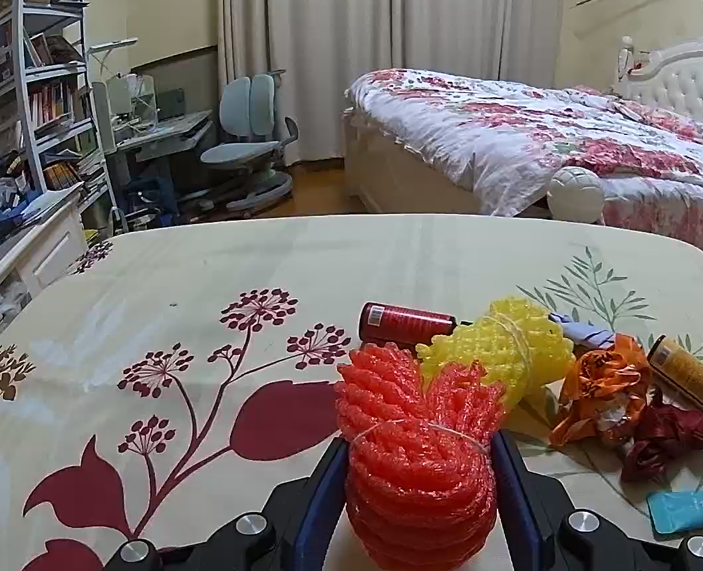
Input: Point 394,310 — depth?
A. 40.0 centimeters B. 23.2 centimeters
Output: B
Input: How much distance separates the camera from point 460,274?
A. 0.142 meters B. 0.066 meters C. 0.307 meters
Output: C
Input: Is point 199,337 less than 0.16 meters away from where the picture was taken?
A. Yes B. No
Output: B
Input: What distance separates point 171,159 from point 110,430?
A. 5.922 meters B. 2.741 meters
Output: B
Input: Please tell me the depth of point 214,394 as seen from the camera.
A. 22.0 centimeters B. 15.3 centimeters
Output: A
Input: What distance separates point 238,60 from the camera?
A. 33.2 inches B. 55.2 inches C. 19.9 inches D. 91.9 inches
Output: D
